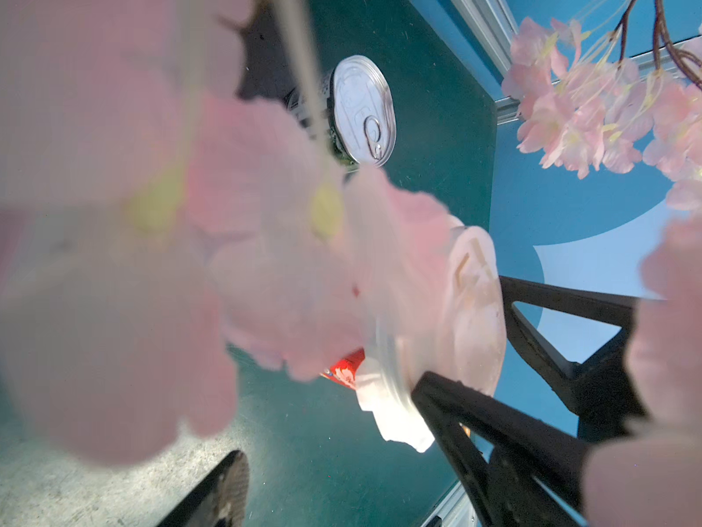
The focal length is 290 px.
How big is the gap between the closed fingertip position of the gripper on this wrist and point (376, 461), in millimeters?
345

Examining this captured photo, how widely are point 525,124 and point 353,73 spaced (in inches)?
4.73

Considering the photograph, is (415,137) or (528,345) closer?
(528,345)

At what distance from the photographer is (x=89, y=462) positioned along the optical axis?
17.7 centimetres

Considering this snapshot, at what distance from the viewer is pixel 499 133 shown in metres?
0.584

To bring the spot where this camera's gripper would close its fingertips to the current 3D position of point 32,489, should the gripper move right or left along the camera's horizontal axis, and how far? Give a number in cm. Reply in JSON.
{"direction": "left", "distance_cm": 17.7}

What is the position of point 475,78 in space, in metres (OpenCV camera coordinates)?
(0.208, -0.284, 0.494)

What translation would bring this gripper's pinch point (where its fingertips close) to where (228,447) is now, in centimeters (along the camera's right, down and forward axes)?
(-10.4, 8.3, 14.4)

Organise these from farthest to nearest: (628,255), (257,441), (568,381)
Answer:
(628,255), (257,441), (568,381)

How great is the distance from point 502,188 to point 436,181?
9.43 inches

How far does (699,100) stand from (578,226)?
0.382 meters

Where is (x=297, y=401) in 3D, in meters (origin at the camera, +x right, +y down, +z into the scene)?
(-0.050, 0.125, 0.281)

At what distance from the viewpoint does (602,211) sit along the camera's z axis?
483 millimetres

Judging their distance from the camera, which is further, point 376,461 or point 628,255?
point 628,255

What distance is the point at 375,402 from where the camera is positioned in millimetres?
112

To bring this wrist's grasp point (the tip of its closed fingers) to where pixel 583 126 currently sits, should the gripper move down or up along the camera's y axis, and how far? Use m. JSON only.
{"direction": "up", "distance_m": 0.138}

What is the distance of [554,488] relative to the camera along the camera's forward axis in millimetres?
67

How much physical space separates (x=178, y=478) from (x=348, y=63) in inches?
11.80

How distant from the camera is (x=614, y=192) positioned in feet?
1.549

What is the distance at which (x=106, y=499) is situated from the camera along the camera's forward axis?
0.183 m

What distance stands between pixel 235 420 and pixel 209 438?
2.2 centimetres

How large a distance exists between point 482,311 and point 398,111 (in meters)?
0.299

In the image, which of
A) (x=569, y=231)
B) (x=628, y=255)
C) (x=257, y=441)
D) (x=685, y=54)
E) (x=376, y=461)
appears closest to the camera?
(x=685, y=54)

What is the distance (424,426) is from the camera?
10.6 cm

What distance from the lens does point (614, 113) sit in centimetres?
19.2

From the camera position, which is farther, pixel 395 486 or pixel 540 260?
pixel 540 260

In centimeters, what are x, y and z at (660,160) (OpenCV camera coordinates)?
(22.1, -6.9, 20.2)
